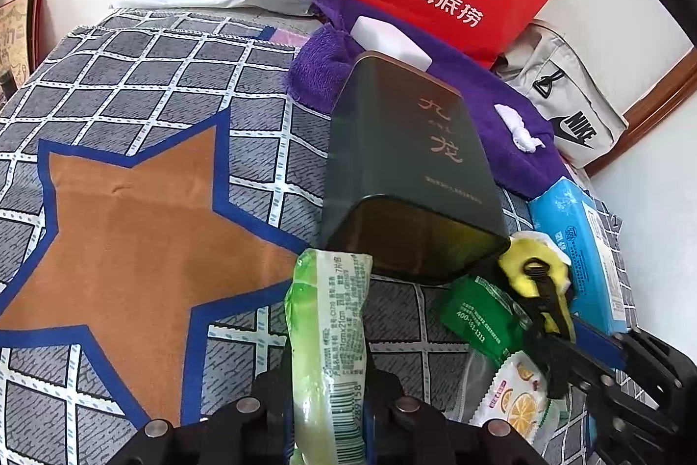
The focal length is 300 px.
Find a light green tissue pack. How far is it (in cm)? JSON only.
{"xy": [330, 348], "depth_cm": 8.2}
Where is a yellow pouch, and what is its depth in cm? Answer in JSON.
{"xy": [517, 264], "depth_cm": 14.7}
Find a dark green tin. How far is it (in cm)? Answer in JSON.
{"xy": [408, 160], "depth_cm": 11.0}
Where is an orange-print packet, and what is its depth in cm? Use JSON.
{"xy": [517, 396], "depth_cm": 13.8}
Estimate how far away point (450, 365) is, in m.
0.15
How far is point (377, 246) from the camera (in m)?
0.14
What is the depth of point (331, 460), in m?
0.07
